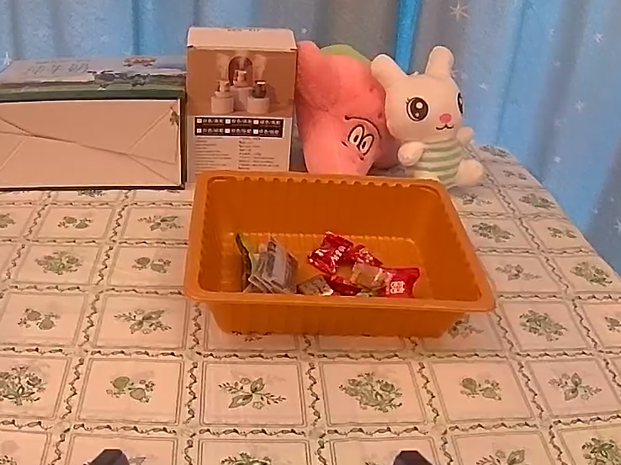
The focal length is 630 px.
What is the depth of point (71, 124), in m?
0.725
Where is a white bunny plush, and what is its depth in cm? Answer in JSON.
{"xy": [425, 106], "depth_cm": 73.7}
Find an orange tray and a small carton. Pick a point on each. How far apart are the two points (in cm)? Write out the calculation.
Orange tray: pixel (406, 224), depth: about 69.7 cm
Small carton: pixel (242, 71), depth: about 72.0 cm
Gap in the image plane: about 26.5 cm
Depth gap = 72.0 - 69.7 = 2.3 cm
Straight-line distance = sqrt(gap in the image plane^2 + depth gap^2) = sqrt(26.5^2 + 2.3^2) = 26.6 cm
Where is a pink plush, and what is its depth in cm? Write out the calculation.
Location: (341, 102)
Edge pixels: (295, 115), (384, 97)
Apparent size = sqrt((384 - 295)^2 + (115 - 97)^2) = 91 px
Actual size: about 11.8 cm
Distance = focal length * actual size / apparent size = 630 * 11.8 / 91 = 81.7 cm
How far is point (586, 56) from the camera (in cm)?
89.1
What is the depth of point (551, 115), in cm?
97.4
